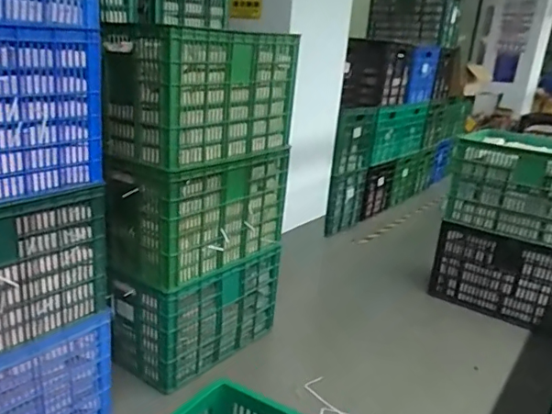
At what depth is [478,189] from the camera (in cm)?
235.0

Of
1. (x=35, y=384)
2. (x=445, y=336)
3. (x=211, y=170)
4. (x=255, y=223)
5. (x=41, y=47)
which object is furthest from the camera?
(x=445, y=336)

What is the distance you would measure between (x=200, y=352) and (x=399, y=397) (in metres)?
0.702

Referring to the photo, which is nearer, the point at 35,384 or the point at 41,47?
the point at 41,47

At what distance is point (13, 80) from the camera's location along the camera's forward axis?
1.085 metres

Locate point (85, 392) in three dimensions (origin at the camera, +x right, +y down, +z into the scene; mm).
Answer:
(-570, 554, 1473)

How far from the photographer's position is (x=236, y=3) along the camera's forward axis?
7.583 feet

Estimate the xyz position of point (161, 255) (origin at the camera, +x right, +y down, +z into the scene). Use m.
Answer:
(-0.356, 0.151, 1.573)

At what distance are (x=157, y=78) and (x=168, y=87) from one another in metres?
0.051

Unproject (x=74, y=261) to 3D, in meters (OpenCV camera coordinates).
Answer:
(-0.540, 0.144, 1.336)

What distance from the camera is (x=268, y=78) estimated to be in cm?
173.1

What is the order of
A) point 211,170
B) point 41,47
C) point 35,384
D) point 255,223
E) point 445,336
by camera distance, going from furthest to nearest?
1. point 445,336
2. point 255,223
3. point 211,170
4. point 35,384
5. point 41,47

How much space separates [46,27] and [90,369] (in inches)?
37.08

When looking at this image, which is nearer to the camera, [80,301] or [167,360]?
[80,301]

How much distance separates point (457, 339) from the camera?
224.5 cm

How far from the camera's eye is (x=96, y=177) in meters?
1.345

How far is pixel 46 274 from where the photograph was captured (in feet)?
4.193

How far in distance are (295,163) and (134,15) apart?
1.313m

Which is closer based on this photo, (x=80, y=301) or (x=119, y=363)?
(x=80, y=301)

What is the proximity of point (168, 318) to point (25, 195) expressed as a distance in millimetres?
615

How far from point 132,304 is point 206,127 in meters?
0.636

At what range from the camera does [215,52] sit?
1.502m

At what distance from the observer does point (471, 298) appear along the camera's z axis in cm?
248.3
